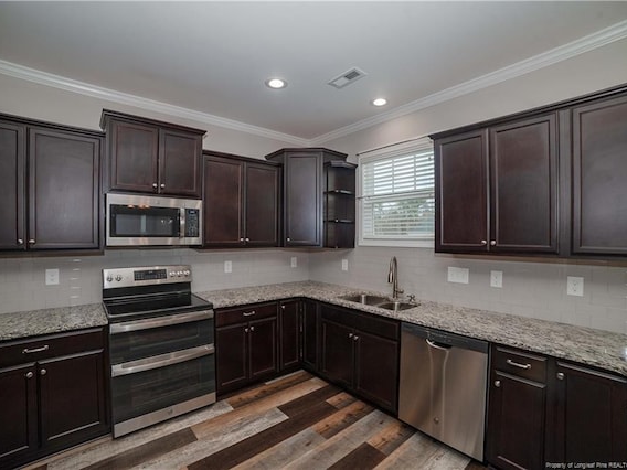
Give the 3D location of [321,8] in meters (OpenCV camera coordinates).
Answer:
(0.05, -1.32, 1.80)

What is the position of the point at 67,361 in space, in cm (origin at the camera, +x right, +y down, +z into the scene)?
(-171, 88, 213)

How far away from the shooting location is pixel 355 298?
337 cm

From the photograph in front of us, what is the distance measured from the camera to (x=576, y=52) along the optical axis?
2155 mm

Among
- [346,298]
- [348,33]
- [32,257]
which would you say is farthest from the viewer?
[346,298]

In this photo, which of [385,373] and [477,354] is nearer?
[477,354]

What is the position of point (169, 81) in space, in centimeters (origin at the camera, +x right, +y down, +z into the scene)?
(-124, -132, 264)

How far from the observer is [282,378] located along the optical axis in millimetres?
3311

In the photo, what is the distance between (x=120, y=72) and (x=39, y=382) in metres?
2.36

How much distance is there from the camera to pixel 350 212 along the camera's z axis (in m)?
3.74

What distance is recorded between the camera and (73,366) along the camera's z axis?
216 cm

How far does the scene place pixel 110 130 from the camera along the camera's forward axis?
2471 millimetres

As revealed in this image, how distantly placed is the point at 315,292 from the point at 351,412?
1208mm

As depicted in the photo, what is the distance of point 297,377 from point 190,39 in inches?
127

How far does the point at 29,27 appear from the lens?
1.95 meters

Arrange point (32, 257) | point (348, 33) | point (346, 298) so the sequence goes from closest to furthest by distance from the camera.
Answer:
point (348, 33)
point (32, 257)
point (346, 298)

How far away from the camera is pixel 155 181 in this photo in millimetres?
2674

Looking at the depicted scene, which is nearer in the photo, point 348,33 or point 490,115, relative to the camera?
point 348,33

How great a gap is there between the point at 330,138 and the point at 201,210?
2.02 meters

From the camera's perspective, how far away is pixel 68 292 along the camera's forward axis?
2.63m

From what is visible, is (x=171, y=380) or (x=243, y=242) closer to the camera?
(x=171, y=380)

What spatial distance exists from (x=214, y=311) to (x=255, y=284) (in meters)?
1.04

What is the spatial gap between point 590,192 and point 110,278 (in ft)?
11.8
